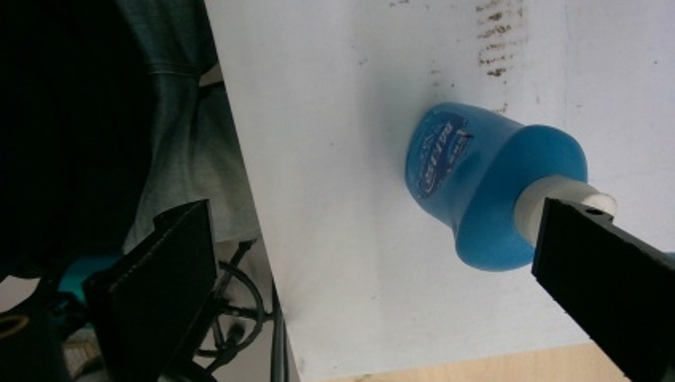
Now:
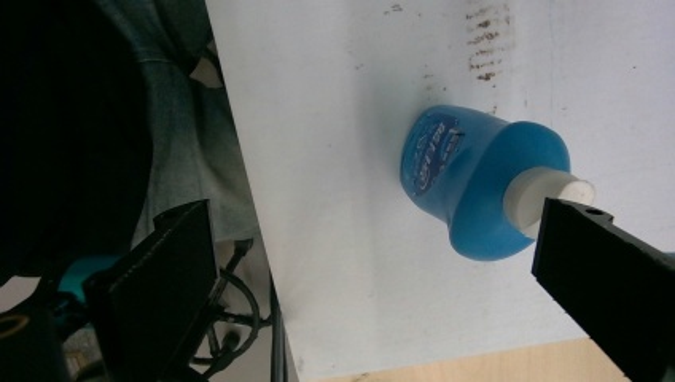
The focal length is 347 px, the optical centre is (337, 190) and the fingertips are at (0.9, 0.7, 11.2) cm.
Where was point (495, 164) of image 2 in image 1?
[506, 171]
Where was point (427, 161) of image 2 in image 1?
[433, 163]
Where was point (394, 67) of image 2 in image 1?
[399, 62]
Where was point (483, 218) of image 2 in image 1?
[491, 229]
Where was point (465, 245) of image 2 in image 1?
[472, 255]
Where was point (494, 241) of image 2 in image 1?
[502, 252]
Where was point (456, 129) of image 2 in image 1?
[464, 131]
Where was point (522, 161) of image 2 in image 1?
[536, 169]
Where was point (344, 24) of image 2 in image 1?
[348, 17]
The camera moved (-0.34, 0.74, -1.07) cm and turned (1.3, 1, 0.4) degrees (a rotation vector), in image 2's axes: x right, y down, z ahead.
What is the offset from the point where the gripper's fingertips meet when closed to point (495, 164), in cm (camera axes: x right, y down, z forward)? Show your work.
Same point in image 1: (506, 171)
Lens distortion: small
Corrected for the turn = (506, 171) rotated by (-1.3, -1, -0.4) degrees = (498, 178)
Disparity in y = 178 - 164 = 14 px
Pixels from centre = 178 - 190 = -12 px
Depth = (focal length * move down - pixels from centre * move ahead) / disparity = (347 * 0.74 - (-12) * (-1.07)) / 14 = (256.78 - 12.84) / 14 = 243.94 / 14 = 17.4 cm
Right of the camera = (x - centre x) * depth / focal length = (495 - 337) * 17.4 / 347 = 7.9 cm
Down from the camera = (y - centre y) * depth / focal length = (164 - 190) * 17.4 / 347 = -1.3 cm
From the fingertips = (right, down, depth) - fingertips = (7.9, -1.3, 17.4) - (0.9, 0.7, 11.2) = (7.0, -2.0, 6.2) cm
Would the fingertips close on that exact spot? no
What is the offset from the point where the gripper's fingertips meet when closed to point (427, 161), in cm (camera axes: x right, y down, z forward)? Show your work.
Same point in image 1: (433, 163)
Lens distortion: small
Corrected for the turn = (433, 163) rotated by (-1.3, -1, -0.4) degrees = (426, 170)
Disparity in y = 170 - 161 = 9 px, too small to triangulate
Depth ≈ 25.6 cm
Right of the camera = (x - centre x) * depth / focal length = (427 - 337) * 25.6 / 347 = 6.6 cm
Down from the camera = (y - centre y) * depth / focal length = (161 - 190) * 25.6 / 347 = -2.1 cm
From the fingertips = (right, down, depth) - fingertips = (6.6, -2.1, 25.6) - (0.9, 0.7, 11.2) = (5.7, -2.8, 14.4) cm
Would the fingertips close on that exact spot? no
